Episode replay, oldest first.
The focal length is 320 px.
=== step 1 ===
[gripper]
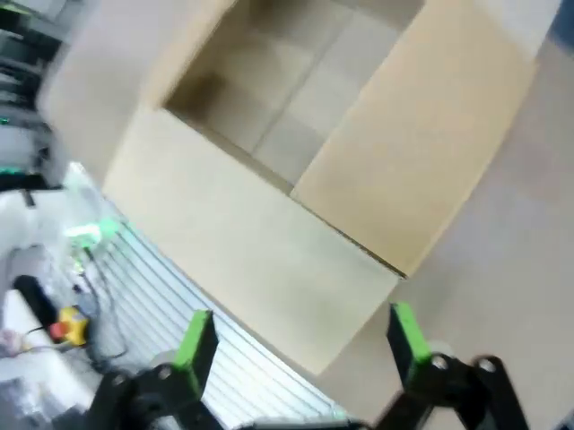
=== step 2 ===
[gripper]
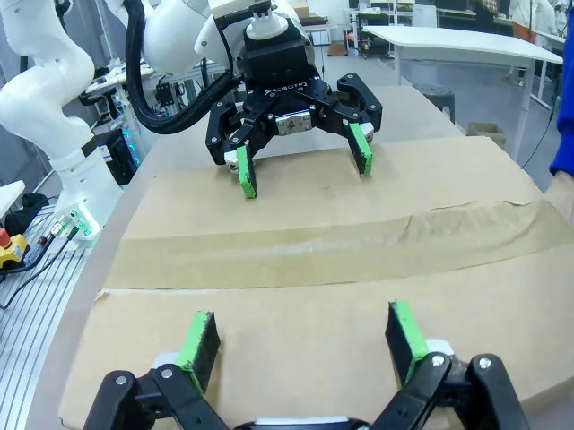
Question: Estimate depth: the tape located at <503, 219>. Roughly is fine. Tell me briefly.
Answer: Roughly 0.19 m.

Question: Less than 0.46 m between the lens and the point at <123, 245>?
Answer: Yes

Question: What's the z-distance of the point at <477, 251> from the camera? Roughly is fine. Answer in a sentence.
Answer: I'd say 0.18 m.

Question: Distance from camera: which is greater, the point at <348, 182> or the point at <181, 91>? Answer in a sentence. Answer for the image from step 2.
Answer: It's the point at <181, 91>.

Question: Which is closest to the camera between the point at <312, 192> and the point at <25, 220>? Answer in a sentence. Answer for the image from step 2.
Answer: The closer one is the point at <312, 192>.

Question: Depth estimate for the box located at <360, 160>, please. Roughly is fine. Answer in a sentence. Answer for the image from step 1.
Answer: The box located at <360, 160> sits about 0.24 m away.

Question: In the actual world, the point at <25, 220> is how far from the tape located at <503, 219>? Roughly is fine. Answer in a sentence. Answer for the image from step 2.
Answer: That's roughly 1.41 m.

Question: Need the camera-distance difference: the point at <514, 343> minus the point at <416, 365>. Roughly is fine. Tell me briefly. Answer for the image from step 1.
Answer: 0.23 m more distance.

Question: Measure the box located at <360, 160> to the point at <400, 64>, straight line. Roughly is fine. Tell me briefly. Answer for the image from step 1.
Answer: About 0.08 m, straight-line.

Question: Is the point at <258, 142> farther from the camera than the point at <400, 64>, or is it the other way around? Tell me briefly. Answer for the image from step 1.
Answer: the point at <258, 142>

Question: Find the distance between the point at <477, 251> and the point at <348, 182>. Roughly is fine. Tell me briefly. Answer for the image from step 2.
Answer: Close to 0.11 m.

